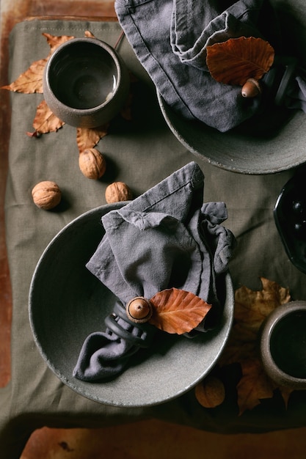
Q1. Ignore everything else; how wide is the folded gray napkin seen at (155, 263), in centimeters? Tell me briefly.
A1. The real-world width of the folded gray napkin seen at (155, 263) is close to 16 cm.

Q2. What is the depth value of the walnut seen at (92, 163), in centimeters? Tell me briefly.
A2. The walnut seen at (92, 163) lies at roughly 102 cm from the camera.

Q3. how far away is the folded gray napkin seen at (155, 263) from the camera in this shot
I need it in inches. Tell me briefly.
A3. The camera is separated from the folded gray napkin seen at (155, 263) by 36 in.

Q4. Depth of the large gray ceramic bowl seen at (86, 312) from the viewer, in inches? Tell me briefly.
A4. The large gray ceramic bowl seen at (86, 312) appears at a camera distance of 39 in.

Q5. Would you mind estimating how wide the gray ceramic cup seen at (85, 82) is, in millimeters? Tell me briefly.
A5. Measured across, the gray ceramic cup seen at (85, 82) comes to 106 mm.

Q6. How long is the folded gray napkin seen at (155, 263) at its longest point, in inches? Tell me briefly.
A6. The actual length of the folded gray napkin seen at (155, 263) is close to 10 in.

